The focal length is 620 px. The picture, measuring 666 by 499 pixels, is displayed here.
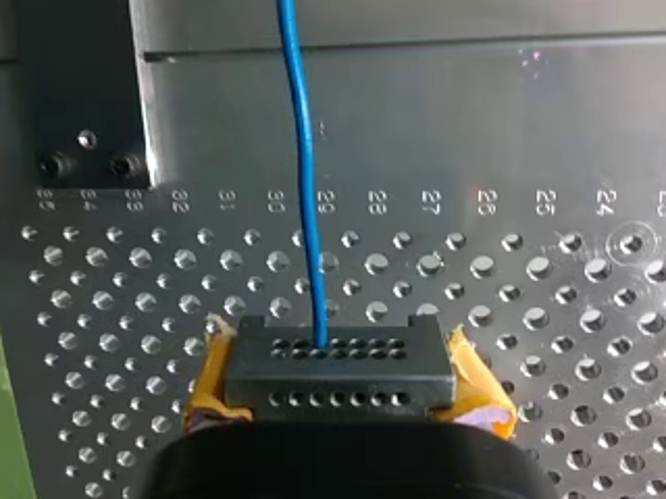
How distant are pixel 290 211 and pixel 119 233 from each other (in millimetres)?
75

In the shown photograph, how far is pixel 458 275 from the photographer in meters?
0.239

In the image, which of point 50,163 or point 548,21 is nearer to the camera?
point 548,21

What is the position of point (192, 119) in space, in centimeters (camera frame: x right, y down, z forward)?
(-5.4, -5.0, 24.2)

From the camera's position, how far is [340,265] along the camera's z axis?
0.810ft

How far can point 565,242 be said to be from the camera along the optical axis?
22.9 cm

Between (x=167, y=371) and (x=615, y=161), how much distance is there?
19.9 centimetres

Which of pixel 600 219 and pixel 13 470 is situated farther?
pixel 13 470

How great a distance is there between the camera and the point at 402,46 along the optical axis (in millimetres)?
220

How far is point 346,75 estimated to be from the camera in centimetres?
22.6

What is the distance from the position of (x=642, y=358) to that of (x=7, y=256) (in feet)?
0.866

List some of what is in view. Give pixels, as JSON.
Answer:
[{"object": "blue cable", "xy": [304, 156]}]

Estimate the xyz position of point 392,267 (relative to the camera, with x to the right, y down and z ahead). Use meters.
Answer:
(0.023, 0.007, 0.243)

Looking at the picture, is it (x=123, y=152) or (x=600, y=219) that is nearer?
(x=600, y=219)

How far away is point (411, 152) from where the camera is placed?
0.230 meters

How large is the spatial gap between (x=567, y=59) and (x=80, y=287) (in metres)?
0.213

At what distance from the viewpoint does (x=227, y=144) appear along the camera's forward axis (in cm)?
24.2

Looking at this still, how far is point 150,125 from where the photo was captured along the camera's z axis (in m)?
0.243
